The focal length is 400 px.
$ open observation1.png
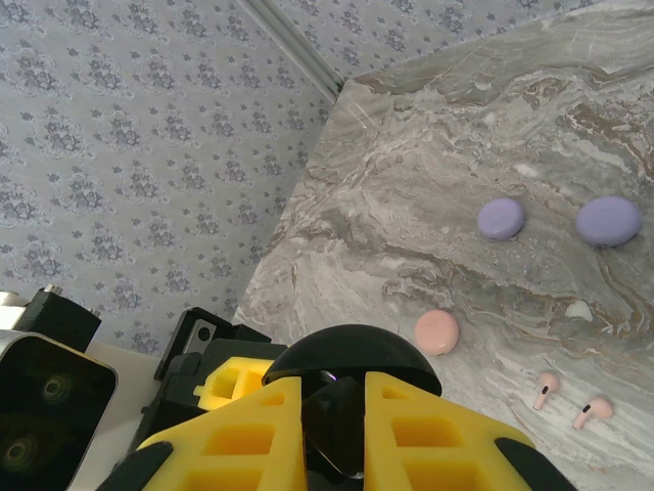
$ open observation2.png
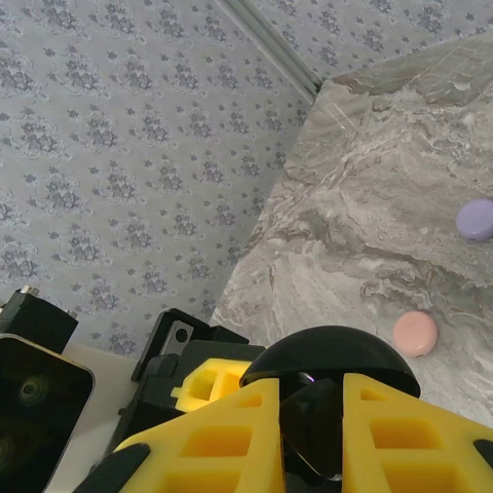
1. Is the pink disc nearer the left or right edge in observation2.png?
Right.
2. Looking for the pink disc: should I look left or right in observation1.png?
Right.
